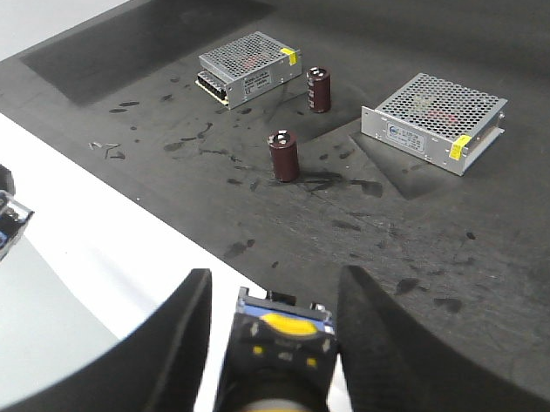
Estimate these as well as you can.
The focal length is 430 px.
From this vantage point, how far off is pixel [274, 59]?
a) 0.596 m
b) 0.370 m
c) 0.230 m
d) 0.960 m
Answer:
a
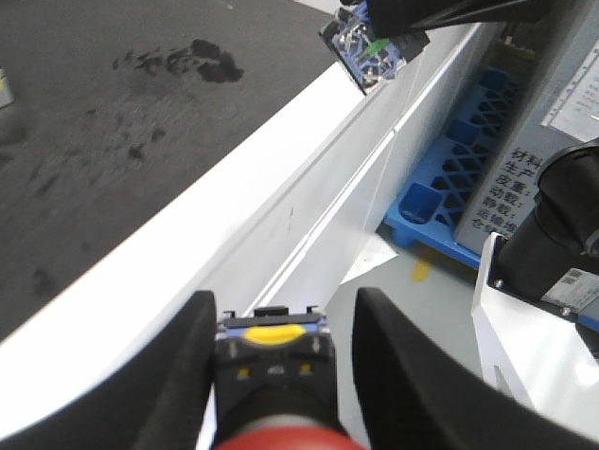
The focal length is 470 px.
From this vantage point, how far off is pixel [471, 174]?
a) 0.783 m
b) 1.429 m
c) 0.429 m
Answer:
b
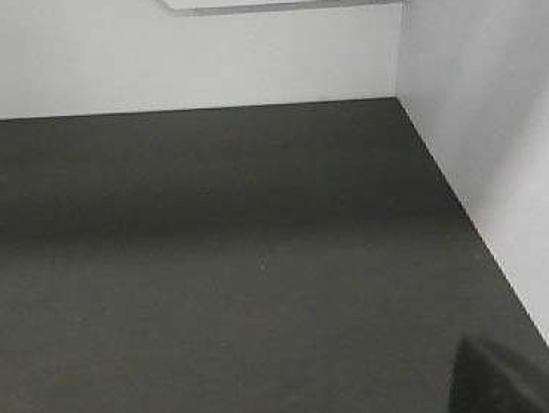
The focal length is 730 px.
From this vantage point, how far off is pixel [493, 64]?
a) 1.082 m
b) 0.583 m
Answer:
b
